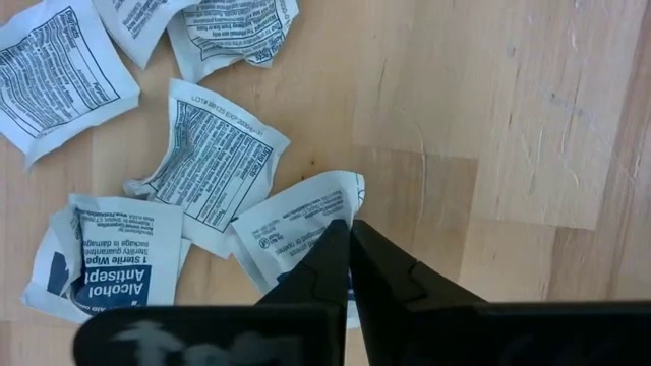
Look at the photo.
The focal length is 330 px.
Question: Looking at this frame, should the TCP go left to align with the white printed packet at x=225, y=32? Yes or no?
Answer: Yes

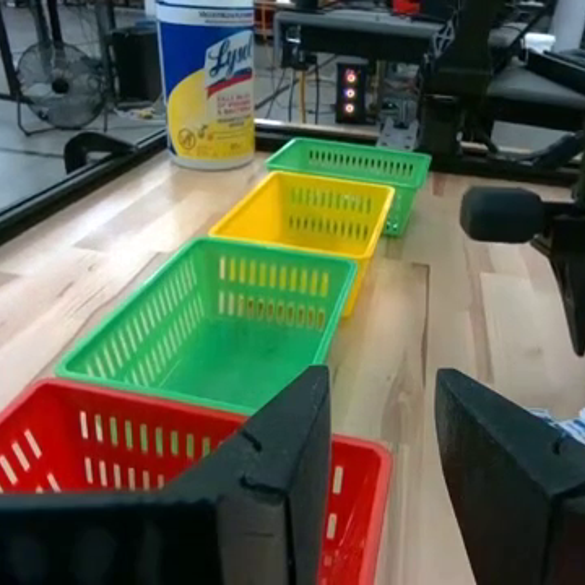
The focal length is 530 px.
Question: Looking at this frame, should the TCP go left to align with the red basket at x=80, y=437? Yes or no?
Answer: Yes

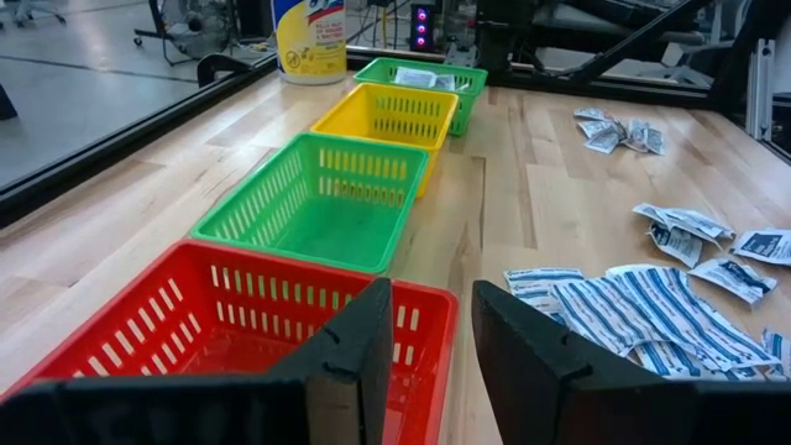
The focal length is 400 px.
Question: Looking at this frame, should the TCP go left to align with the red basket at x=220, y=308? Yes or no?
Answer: Yes

